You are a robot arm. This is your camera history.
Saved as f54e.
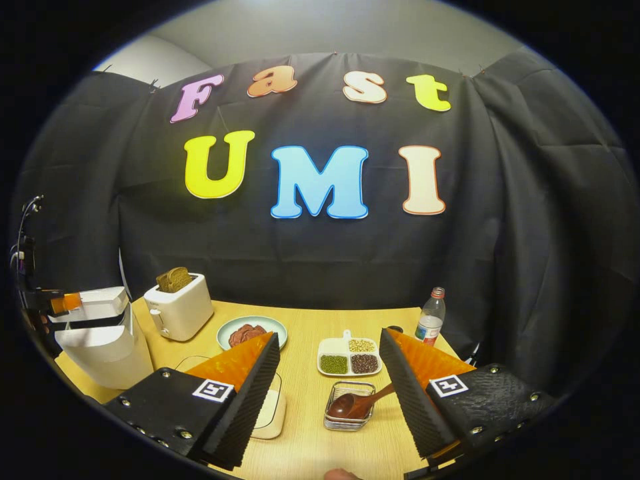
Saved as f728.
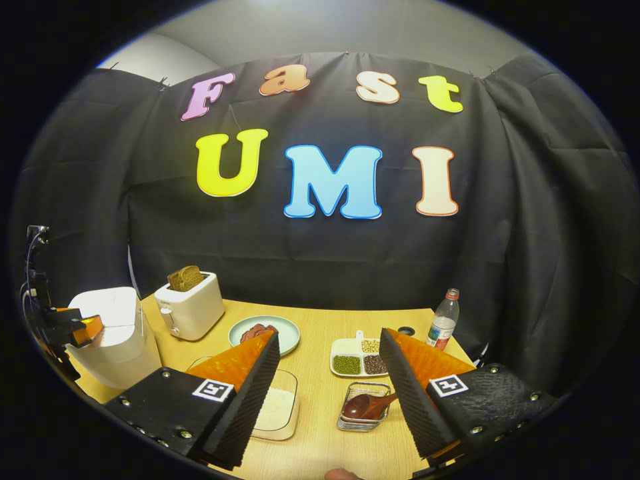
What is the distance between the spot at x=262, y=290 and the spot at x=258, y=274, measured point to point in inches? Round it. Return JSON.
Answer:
{"result_in": 3}
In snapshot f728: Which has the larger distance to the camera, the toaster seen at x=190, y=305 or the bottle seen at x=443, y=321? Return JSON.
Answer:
{"result": "toaster"}
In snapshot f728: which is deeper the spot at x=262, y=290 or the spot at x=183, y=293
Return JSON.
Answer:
{"result": "spot at x=262, y=290"}
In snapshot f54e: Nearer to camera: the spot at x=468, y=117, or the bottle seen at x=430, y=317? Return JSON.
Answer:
{"result": "bottle seen at x=430, y=317"}
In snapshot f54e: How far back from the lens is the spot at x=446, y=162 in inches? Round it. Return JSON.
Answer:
{"result_in": 27}
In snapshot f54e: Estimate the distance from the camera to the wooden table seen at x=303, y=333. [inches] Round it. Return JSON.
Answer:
{"result_in": 23}
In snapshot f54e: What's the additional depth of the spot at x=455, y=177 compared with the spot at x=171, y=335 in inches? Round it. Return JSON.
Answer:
{"result_in": 10}
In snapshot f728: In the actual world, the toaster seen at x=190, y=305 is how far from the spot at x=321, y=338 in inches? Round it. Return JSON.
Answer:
{"result_in": 15}
